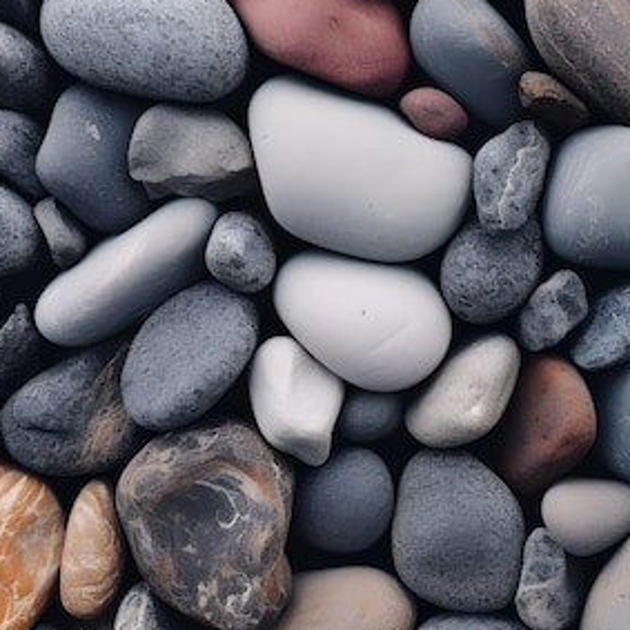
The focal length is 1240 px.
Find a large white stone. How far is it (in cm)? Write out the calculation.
Location: (355, 172)
Edges: (248, 114), (455, 228)
Apparent size = √((455 − 248)² + (228 − 114)²) = 236 px
Actual size ≈ 5.9 cm
Depth = focal length × actual size ÷ apparent size = 1240 × 5.9 ÷ 236 = 31.0 cm
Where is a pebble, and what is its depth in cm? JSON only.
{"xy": [210, 524], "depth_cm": 31.3}
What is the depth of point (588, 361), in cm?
31.5
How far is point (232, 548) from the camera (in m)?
0.311
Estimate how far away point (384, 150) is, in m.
0.313
